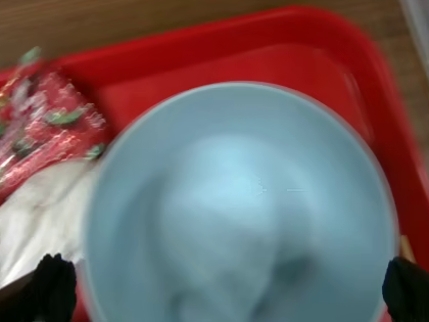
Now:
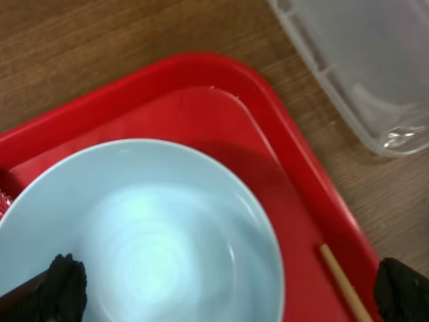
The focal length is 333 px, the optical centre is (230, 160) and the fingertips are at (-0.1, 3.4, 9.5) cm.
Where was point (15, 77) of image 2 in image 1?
out of view
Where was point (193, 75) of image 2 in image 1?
[307, 32]
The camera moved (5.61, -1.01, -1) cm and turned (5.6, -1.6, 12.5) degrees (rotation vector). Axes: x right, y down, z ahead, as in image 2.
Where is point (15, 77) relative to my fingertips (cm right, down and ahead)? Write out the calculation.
In image 1: out of view, so can't triangulate
Estimated depth ~ 20.6 cm
Right of the camera ~ -13.5 cm
Down from the camera ~ -5.2 cm
Offset = (right, down, depth) - fingertips = (-13.5, -5.2, 20.6) - (-0.1, 3.4, 9.5) = (-13.4, -8.6, 11.1) cm
Would closing now pinch that exact spot? no
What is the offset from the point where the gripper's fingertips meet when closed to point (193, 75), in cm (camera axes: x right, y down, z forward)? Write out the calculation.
In image 1: (307, 32)
Lens distortion: small
With the camera's turn undone = (307, 32) rotated by (-5.6, 1.6, -12.5) degrees = (289, 53)
Shift in x = 289 - 193 = 96 px
Pixels from centre = 289 - 230 = 59 px
Depth = (focal length * move right - pixels from centre * move ahead) / shift = (333 * 5.61 - 59 * (-1)) / 96 = (1868.13 - (-59)) / 96 = 1927.13 / 96 = 20.1 cm
Right of the camera = (x - centre x) * depth / focal length = (193 - 230) * 20.1 / 333 = -2.2 cm
Down from the camera = (y - centre y) * depth / focal length = (75 - 160) * 20.1 / 333 = -5.1 cm
Offset = (right, down, depth) - fingertips = (-2.2, -5.1, 20.1) - (-0.1, 3.4, 9.5) = (-2.1, -8.5, 10.6) cm
Would closing now pinch that exact spot? no
